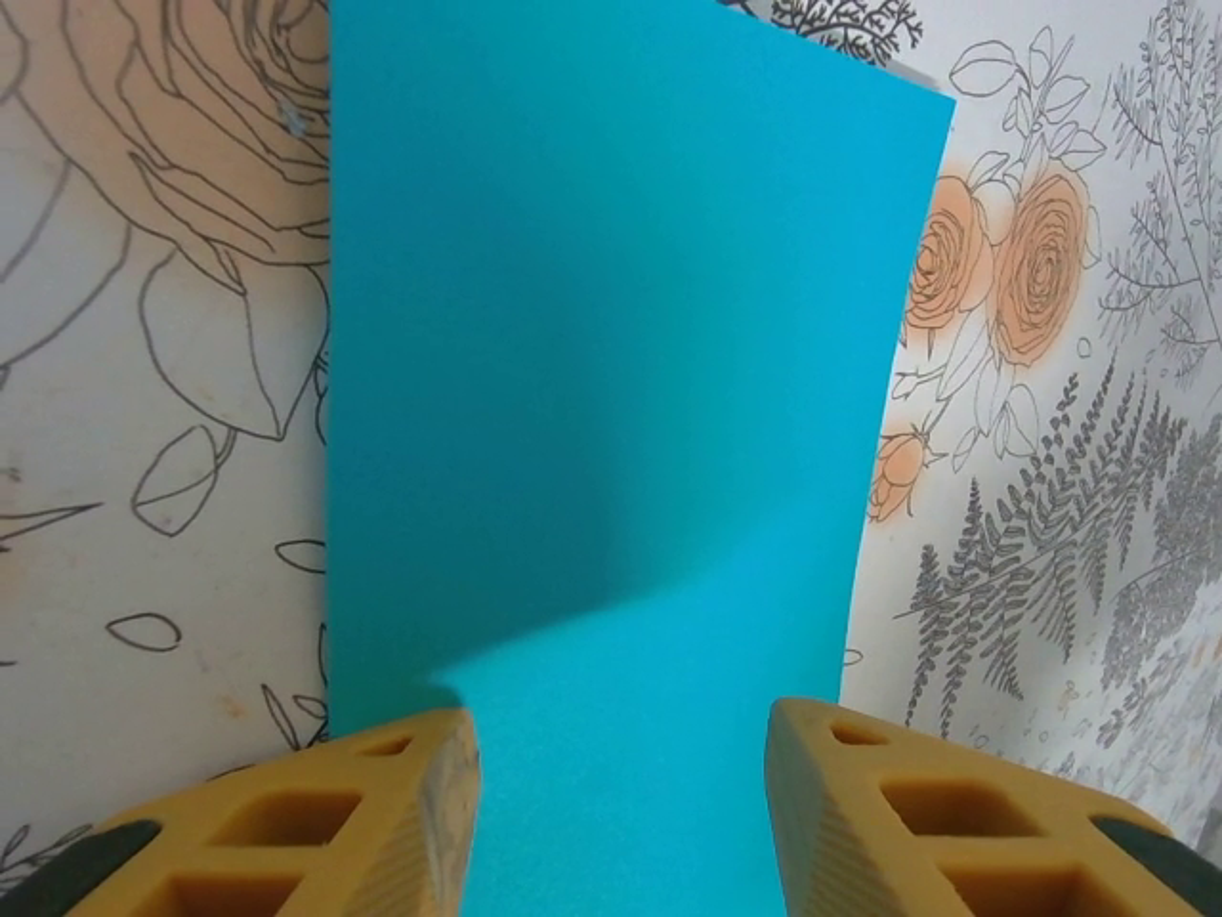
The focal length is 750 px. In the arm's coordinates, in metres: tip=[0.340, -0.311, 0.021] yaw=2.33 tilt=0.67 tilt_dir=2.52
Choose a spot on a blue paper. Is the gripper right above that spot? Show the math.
Blue paper: at (631, 220)
Where the gripper would land: (570, 699)
Error right in the picture ≈ 0.011 m
Error up in the picture ≈ 0.061 m
Picture right, in the arm's axes = (cos(yaw), sin(yaw)) = (cos(2.33), sin(2.33)) = (-0.688, 0.725)
Picture up, in the arm's axes = (-sin(yaw), cos(yaw)) = (-0.725, -0.688)
Move = error right × picture right + error up × picture up = 0.011 × (-0.688, 0.725) + 0.061 × (-0.725, -0.688) = (-0.052, -0.034) m
Goal = tip + move = (0.340, -0.311) + (-0.052, -0.034) = (0.288, -0.345) m
Distance to move = √((-0.052)² + (-0.034)²) = 0.062 m
Lined up (within 0.02 m)? 0.062 ≥ 0.02, so no
